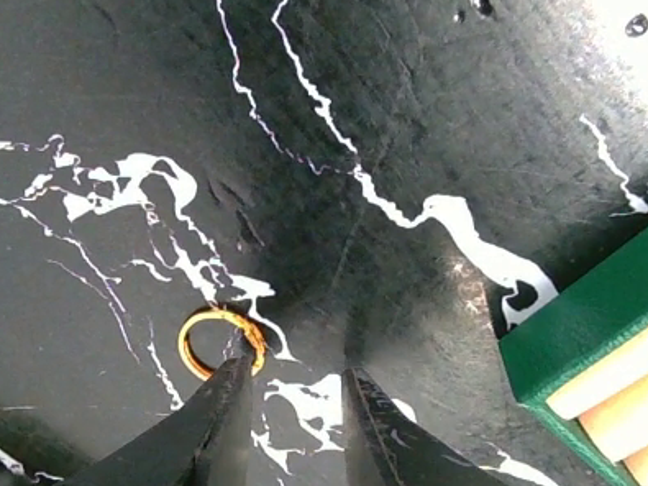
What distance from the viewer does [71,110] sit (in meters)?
0.134

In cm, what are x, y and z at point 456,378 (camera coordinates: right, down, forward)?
(3.2, 3.3, 15.3)

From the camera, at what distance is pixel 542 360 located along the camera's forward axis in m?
0.129

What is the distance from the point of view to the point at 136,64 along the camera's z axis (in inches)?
5.07

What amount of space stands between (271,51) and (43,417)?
11.5 centimetres

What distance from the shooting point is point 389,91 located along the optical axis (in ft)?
0.417

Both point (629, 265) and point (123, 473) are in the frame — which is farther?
point (629, 265)

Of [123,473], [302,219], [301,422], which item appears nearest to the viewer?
[123,473]

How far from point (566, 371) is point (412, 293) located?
37 millimetres

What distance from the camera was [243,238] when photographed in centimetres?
14.2

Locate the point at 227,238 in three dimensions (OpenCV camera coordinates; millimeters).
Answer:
(-22, -1, 143)

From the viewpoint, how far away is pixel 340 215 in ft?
0.455

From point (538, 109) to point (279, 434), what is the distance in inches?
3.94

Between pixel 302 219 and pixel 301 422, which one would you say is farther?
pixel 301 422

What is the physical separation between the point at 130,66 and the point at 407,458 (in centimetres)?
9.2

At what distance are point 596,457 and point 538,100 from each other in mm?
74

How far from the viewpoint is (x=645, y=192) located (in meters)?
0.132

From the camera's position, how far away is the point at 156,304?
0.497ft

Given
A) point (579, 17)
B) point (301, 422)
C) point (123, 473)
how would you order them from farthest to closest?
point (301, 422) > point (579, 17) > point (123, 473)

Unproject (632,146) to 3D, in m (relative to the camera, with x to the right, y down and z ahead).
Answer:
(0.060, -0.019, 0.128)

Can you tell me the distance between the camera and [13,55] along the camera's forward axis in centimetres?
13.0

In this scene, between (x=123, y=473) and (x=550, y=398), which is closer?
(x=123, y=473)

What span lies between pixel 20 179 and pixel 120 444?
0.250 feet
